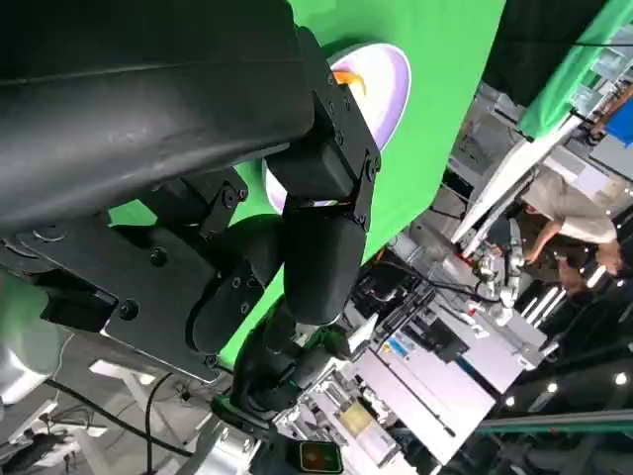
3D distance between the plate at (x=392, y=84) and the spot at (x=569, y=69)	0.6m
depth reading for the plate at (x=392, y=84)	0.4m
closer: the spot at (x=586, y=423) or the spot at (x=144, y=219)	the spot at (x=144, y=219)
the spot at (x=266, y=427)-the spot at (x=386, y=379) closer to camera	the spot at (x=266, y=427)
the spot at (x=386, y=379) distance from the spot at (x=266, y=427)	2.7m
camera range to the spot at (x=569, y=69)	0.8m
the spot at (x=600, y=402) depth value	3.7m
